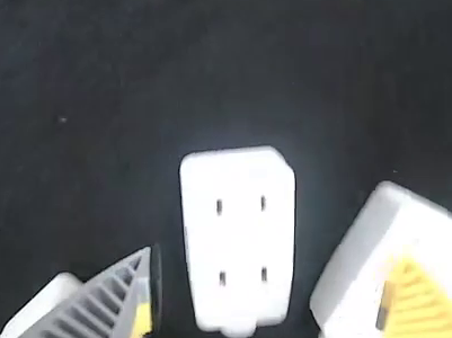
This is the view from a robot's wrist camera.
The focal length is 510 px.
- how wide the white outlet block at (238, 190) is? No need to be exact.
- 3 centimeters
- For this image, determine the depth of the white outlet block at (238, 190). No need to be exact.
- 14 centimeters
